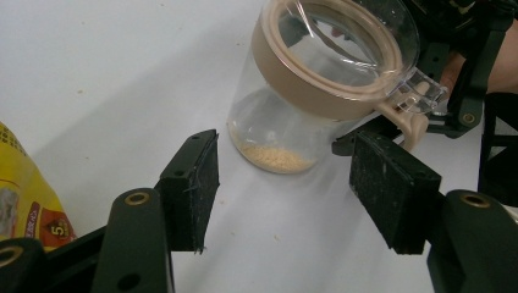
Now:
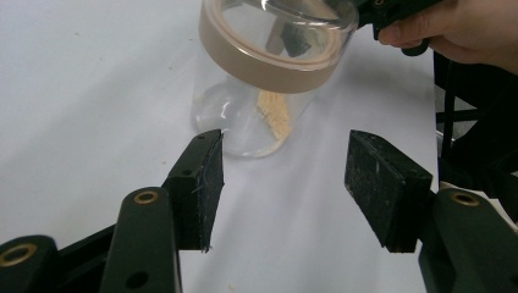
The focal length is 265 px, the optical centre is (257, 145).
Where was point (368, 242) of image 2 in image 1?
hidden
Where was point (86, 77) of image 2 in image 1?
[167, 43]
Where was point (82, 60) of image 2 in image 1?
[165, 28]
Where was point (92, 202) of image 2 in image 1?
[166, 146]
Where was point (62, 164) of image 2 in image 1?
[145, 111]
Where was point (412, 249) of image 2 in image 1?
on the gripper
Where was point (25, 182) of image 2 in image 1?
[116, 121]
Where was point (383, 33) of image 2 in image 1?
moved
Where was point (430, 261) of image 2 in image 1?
on the gripper
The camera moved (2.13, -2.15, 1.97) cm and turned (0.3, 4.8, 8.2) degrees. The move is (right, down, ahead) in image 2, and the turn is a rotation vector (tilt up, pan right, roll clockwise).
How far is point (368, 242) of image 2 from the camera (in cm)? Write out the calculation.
Same point in image 1: hidden, so can't triangulate
Estimated depth ≈ 18.9 cm
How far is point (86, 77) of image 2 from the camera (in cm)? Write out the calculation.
Same point in image 1: (167, 43)
Lens distortion: small
With the camera's turn undone = (167, 43) rotated by (-0.3, -4.8, -8.2) degrees = (128, 57)
Disparity in x = 128 − 86 = 42 px
Pixels from centre = 128 − 257 = -129 px
Depth = (focal length × move right − pixels from centre × move ahead) ÷ disparity = (265 × 2.13 − (-129) × 1.97) ÷ 42 = (564.45 − (-254.13)) ÷ 42 = 818.58 ÷ 42 = 19.5 cm
